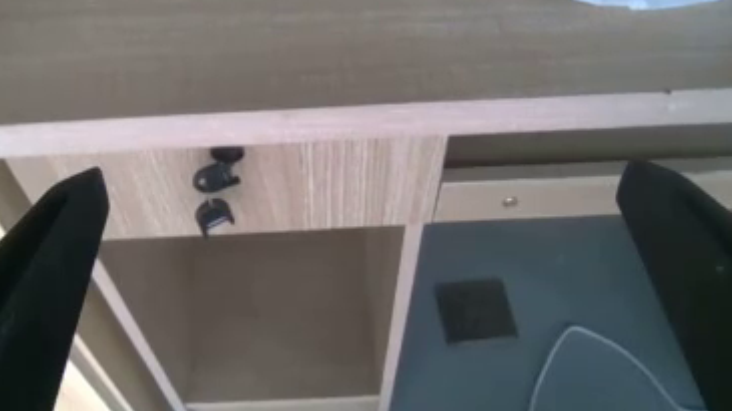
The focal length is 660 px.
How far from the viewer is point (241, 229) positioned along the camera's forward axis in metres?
0.527

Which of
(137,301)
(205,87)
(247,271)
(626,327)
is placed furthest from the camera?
(626,327)

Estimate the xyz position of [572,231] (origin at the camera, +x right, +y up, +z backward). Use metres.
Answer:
(0.383, -0.051, -1.304)

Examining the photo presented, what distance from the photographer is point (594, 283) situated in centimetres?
122.5

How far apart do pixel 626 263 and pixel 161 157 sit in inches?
40.51

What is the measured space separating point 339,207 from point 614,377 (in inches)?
30.69

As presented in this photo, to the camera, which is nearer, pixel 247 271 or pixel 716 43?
pixel 716 43

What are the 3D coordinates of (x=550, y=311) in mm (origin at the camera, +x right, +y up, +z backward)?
(311, -184, -1183)

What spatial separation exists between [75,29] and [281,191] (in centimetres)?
18.6

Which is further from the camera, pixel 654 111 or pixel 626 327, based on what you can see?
pixel 626 327

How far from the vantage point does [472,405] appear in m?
1.070

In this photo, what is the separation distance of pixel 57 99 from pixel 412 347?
81.8 cm

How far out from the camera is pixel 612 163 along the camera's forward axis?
0.557 meters

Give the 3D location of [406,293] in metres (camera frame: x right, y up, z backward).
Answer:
(0.039, -0.092, -0.693)

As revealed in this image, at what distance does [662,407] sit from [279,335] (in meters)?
0.616

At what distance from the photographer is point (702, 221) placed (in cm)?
11.2

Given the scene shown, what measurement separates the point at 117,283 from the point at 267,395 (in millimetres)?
366

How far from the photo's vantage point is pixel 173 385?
0.817m

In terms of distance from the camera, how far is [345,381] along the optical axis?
0.929 m

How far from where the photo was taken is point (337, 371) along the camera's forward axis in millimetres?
937

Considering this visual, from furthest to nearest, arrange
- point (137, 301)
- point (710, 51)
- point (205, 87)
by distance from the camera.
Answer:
point (137, 301)
point (710, 51)
point (205, 87)

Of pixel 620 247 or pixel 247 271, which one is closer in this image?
pixel 247 271

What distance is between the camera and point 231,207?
50.0 centimetres
